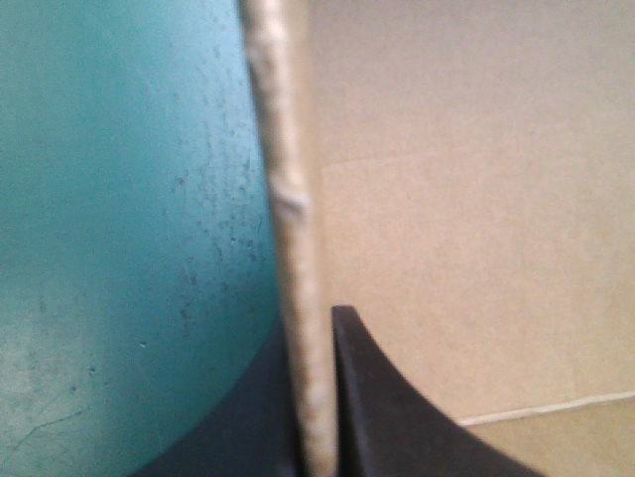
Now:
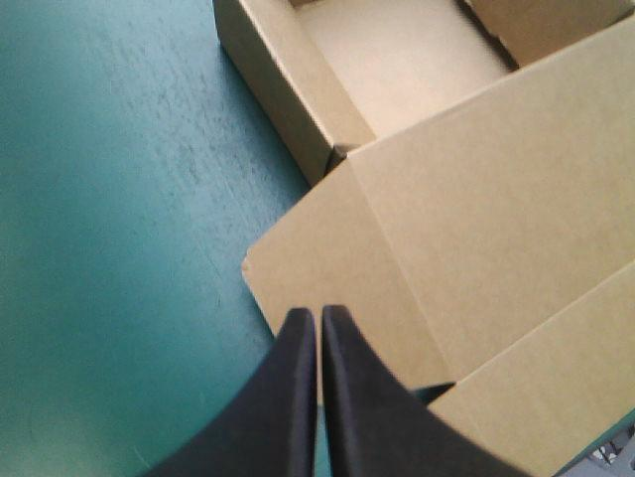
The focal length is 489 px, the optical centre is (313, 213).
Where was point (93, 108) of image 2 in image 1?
[75, 177]
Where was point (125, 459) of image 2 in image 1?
out of view
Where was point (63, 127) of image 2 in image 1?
[23, 195]
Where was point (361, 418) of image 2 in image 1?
on the gripper
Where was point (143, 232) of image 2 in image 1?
[88, 391]
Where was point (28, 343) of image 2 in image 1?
out of view
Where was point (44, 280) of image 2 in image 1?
out of view
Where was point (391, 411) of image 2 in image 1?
on the gripper
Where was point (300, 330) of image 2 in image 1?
on the gripper
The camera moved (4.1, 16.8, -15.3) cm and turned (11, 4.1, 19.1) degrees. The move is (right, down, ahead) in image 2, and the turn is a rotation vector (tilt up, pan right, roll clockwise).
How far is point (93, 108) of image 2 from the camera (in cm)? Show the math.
Match in image 1: (75, 177)
Lens distortion: small
Without the rotation = (75, 177) rotated by (-11, -4.1, -19.1) degrees = (43, 361)
Disparity in y = 361 - 108 = 253 px
Pixels from centre = 361 - 213 = 148 px
Depth = (focal length · move down - pixels from centre · move ahead) / disparity = (489 · 16.8 - 148 · (-15.3)) / 253 = (8215.2 - (-2264.4)) / 253 = 10479.6 / 253 = 41.4 cm
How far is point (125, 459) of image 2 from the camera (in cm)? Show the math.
Match in image 1: out of view, so can't triangulate
Estimated depth ≈ 33.8 cm
